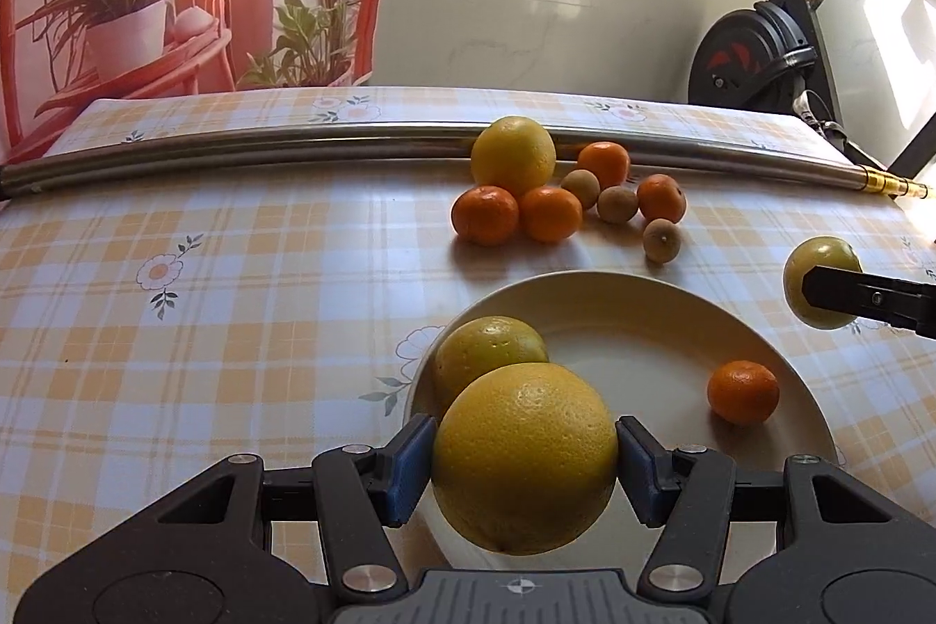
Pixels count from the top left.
(1) Which side edge, right or left, could the exercise bike at pixel column 761, row 59 reach only after the longer sideways trip?
Solution: Left
(2) A list of the two items meant to run from right to left was accidentally written left to right. Which item heads that mistaken list, the exercise bike at pixel column 761, row 59 or the yellow citrus fruit at pixel column 526, row 445?
Solution: The yellow citrus fruit
